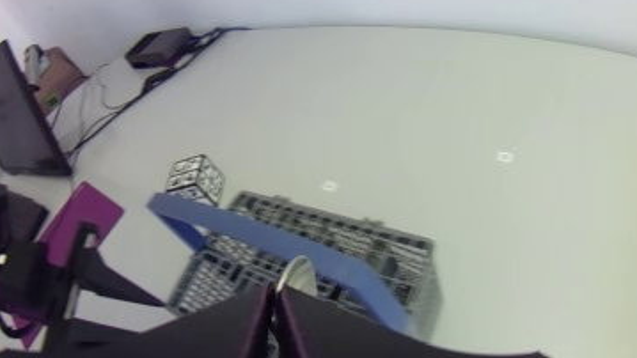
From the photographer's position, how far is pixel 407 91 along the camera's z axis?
1.980 ft

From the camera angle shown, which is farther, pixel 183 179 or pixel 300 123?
pixel 300 123

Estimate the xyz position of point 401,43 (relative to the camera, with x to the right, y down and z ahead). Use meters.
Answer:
(0.153, -0.242, 0.686)

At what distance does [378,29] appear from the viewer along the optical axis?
0.741 m

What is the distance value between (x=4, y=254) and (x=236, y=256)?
215 mm

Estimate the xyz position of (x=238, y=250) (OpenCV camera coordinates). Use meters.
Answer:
(-0.074, 0.068, 0.369)

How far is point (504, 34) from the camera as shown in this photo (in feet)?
1.982

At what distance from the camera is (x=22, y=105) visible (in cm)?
77.5

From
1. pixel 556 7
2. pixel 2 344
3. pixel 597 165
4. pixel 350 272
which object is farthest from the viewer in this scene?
pixel 2 344

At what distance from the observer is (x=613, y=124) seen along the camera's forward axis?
0.422 metres

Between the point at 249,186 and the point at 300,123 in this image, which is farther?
the point at 300,123

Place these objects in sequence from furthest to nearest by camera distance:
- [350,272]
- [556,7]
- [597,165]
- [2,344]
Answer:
[2,344], [556,7], [597,165], [350,272]

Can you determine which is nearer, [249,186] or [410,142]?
[410,142]

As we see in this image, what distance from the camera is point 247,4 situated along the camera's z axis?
0.904 m

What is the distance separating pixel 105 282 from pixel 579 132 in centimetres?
55.8

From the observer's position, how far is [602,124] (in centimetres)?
42.9

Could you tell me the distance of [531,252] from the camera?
0.379 m

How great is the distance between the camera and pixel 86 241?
337 millimetres

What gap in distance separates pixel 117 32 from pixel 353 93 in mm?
1189

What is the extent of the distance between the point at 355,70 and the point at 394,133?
0.184 meters

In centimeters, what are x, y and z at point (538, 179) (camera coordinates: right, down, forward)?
(26.1, 0.0, 42.7)

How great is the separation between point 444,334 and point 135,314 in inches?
16.75

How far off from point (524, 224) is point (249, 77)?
609 millimetres
